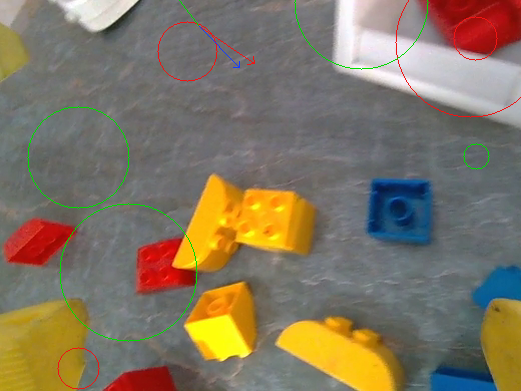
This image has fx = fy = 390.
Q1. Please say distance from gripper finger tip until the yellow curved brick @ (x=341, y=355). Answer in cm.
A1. 11.4 cm

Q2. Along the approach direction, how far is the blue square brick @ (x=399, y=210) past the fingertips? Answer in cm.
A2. 11.7 cm

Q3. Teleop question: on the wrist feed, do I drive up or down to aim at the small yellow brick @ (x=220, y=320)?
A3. down

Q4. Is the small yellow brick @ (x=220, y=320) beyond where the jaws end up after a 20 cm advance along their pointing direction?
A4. nope

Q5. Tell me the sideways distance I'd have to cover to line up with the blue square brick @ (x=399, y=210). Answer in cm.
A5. right by 6.3 cm

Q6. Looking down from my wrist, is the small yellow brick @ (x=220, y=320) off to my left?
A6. yep

